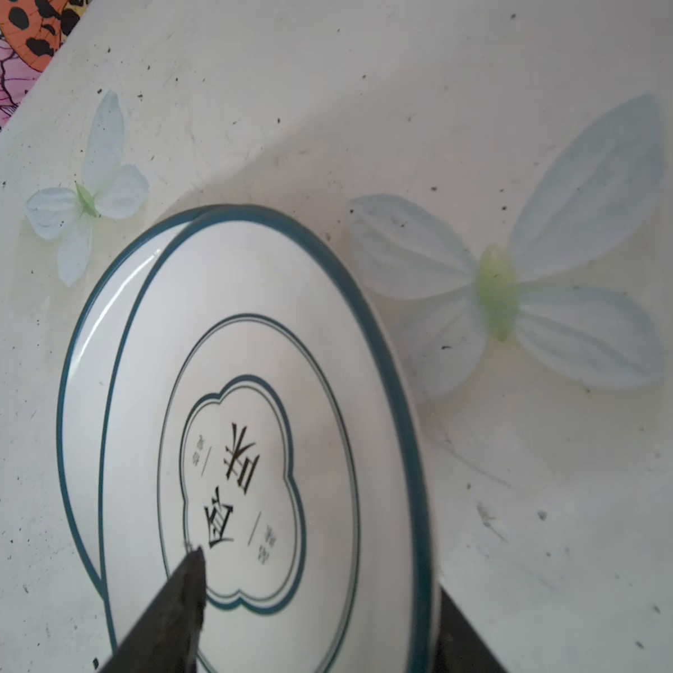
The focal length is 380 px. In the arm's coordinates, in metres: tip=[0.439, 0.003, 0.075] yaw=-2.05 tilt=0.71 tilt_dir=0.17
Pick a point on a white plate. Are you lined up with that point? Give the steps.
White plate: pixel (262, 464)
Going straight down, the gripper lands at: (368, 503)
Offset right in the picture ≈ -0.036 m
Offset up in the picture ≈ 0.015 m
Picture right, in the arm's axes = (cos(yaw), sin(yaw)) = (cos(-2.05), sin(-2.05)) = (-0.461, -0.887)
Picture up, in the arm's axes = (-sin(yaw), cos(yaw)) = (0.887, -0.461)
Move = offset right × picture right + offset up × picture up = -0.036 × (-0.461, -0.887) + 0.015 × (0.887, -0.461) = (0.030, 0.025) m
New position = tip + move = (0.439, 0.003) + (0.030, 0.025) = (0.469, 0.028) m
Length of the move = √(0.030² + 0.025²) = 0.039 m
Lined up (within 0.02 m)? 0.039 ≥ 0.02, so no
